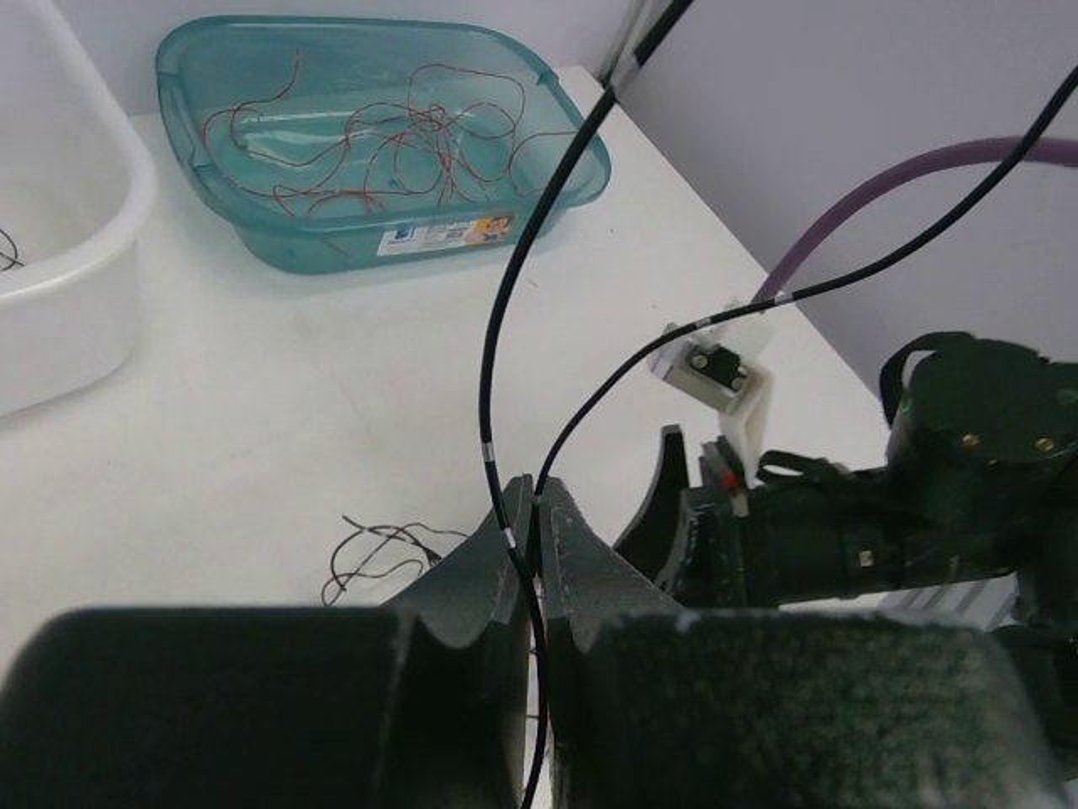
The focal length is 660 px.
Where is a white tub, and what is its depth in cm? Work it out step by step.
Position in the image: (76, 169)
Endpoints: (78, 42), (78, 386)
Size in pixels = 386 - 42 = 344 px
Physical size ≈ 21.3 cm
Depth = focal length × physical size / size in pixels = 660 × 21.3 / 344 = 40.9 cm
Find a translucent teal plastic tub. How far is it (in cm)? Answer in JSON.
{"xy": [354, 144], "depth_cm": 62.9}
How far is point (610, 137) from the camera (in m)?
0.798
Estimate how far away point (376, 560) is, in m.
0.451
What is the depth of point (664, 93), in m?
0.856
